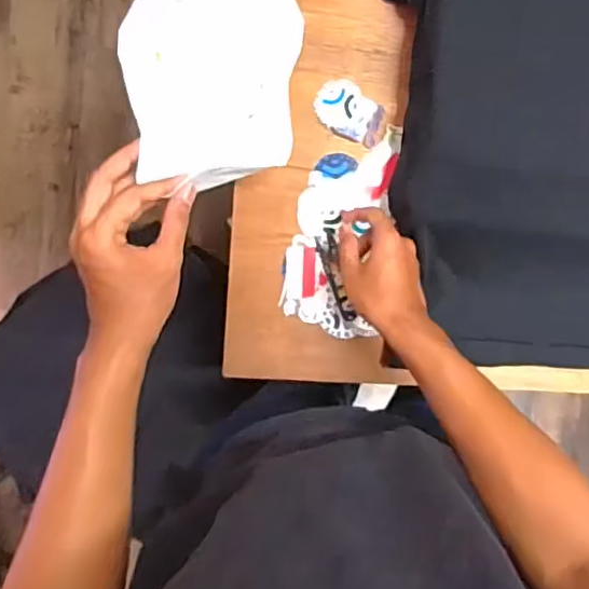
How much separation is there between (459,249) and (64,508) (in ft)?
1.424

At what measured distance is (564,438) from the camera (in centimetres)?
148.0

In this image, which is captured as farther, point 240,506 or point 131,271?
point 131,271

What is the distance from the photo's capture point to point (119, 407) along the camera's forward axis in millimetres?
495

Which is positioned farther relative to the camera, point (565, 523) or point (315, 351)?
point (315, 351)

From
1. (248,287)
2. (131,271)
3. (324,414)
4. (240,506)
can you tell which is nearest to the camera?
(240,506)

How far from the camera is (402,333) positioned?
0.525m

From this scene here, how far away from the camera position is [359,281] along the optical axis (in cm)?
56.8

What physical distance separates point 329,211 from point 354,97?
130 millimetres

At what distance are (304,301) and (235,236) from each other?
0.106 m

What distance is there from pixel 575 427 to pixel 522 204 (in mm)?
1056

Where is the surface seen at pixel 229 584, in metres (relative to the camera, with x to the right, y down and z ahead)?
(-0.032, 0.160, 0.362)

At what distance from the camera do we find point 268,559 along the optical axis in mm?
384

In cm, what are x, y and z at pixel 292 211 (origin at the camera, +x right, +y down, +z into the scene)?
(0.3, -9.6, 68.9)

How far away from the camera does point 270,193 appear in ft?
2.233

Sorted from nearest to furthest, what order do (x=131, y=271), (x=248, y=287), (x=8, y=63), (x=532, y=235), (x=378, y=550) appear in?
(x=378, y=550)
(x=131, y=271)
(x=532, y=235)
(x=248, y=287)
(x=8, y=63)

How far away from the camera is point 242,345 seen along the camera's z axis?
72.0 cm

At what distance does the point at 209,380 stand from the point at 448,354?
1.659 ft

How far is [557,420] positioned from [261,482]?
124.4cm

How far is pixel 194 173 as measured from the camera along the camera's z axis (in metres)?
0.512

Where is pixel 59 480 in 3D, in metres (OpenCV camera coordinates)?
(-0.156, 0.126, 0.466)

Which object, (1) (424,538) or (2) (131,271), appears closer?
(1) (424,538)

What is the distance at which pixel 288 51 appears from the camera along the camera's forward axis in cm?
52.3
